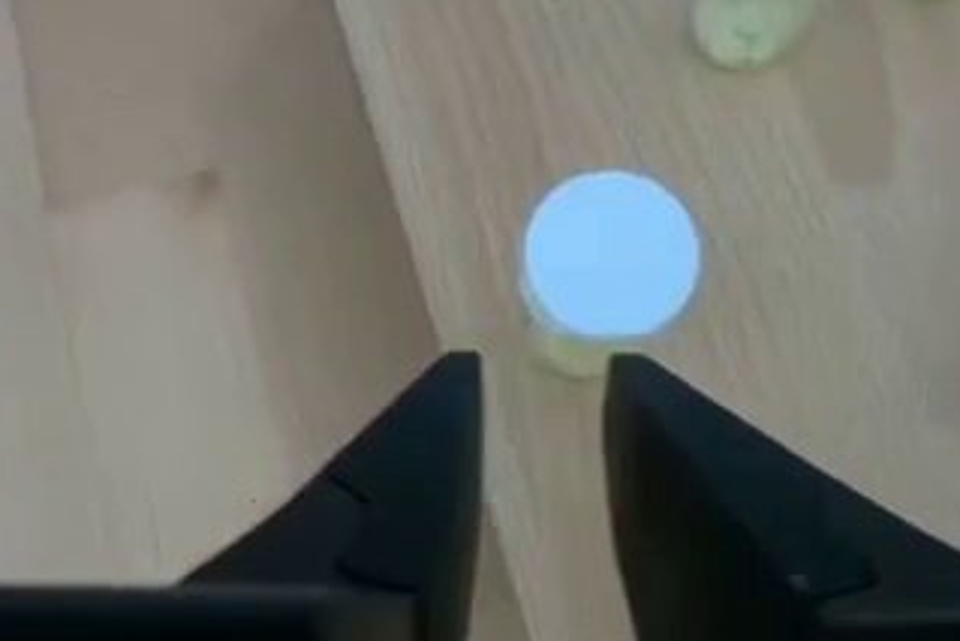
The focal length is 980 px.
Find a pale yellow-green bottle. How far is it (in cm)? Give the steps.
Pixel: (609, 266)
Edge pixels: (547, 190), (649, 336)
Size in the image = √((649 − 547)² + (336 − 190)²) = 178 px
Actual size ≈ 2.7 cm
Depth = focal length × actual size / size in the image = 980 × 2.7 / 178 = 14.9 cm
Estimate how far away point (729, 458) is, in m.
0.078
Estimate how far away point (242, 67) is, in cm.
27.9
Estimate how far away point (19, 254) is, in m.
0.265
